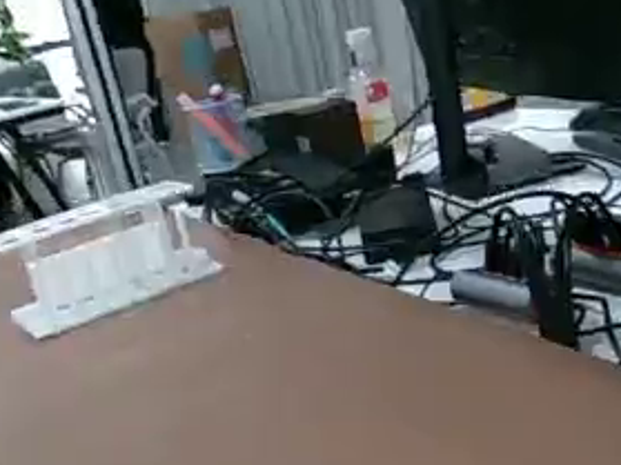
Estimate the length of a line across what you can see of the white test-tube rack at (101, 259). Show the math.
True size: about 12.3 cm
Opposite edges: (83, 204), (122, 311)
Apparent size = sqrt((122 - 83)^2 + (311 - 204)^2) = 114 px
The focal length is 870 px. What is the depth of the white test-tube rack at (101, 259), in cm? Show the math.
Distance from the camera = focal length * true size / apparent size = 870 * 12.3 / 114 = 93.9 cm
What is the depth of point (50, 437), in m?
0.660
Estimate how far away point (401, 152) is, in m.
1.330
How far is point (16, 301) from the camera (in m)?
1.013
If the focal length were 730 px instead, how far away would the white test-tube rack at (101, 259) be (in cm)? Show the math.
Distance from the camera = focal length * true size / apparent size = 730 * 12.3 / 114 = 78.8 cm
